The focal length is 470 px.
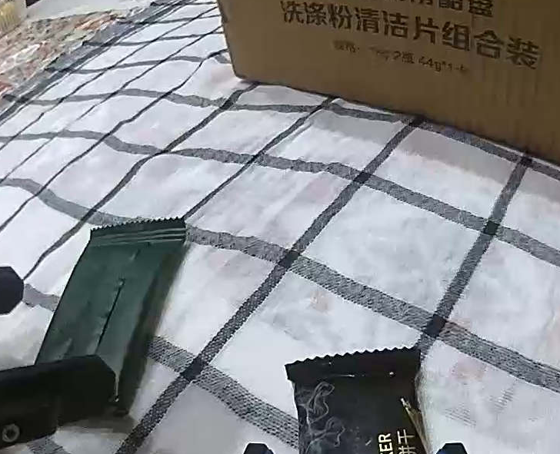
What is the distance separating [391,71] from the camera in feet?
0.735

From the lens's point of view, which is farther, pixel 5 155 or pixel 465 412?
pixel 5 155

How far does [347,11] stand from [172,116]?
125 millimetres

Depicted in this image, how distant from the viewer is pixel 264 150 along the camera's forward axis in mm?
237

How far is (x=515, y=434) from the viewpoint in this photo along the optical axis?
0.114m

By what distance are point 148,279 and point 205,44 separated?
264 millimetres

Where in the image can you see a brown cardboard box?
(438,8)

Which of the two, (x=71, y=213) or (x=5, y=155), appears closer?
(x=71, y=213)

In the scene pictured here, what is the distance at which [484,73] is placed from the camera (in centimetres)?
19.1

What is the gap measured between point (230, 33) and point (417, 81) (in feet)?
0.397

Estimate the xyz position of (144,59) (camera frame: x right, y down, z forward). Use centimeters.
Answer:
(-11.9, -14.8, 38.4)

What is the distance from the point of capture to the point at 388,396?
0.123 meters

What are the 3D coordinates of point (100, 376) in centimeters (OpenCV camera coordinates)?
(-5.1, 3.9, 12.0)

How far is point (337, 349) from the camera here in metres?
0.148

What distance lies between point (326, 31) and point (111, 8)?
519mm

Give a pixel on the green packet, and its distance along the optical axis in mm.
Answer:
(118,308), 168 mm

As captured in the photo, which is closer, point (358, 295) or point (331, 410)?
point (331, 410)

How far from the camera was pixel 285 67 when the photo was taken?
0.882 feet

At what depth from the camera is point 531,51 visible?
16.7 cm
